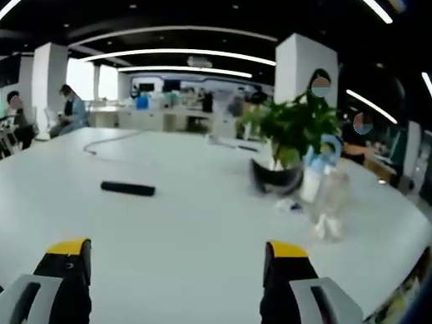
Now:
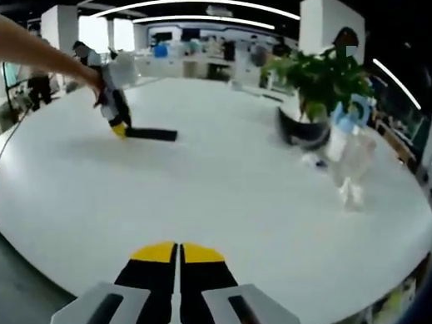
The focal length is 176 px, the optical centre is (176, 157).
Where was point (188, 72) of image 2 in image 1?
[167, 126]
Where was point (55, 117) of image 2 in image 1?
[39, 161]
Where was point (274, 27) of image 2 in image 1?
[251, 76]
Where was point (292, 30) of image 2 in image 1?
[268, 76]
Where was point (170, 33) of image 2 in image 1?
[152, 84]
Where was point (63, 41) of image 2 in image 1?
[52, 80]
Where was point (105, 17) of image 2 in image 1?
[93, 62]
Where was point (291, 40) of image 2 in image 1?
[268, 86]
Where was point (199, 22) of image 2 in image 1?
[180, 74]
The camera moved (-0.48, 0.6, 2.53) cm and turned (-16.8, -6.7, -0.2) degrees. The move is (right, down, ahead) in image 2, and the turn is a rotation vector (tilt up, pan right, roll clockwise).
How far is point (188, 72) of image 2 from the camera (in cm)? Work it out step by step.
Match in image 1: (167, 126)
Lens distortion: too large to triangulate
Depth ≈ 293.0 cm
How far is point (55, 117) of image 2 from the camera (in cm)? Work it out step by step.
Match in image 1: (39, 161)
Lens distortion: too large to triangulate
Depth ≈ 58.9 cm
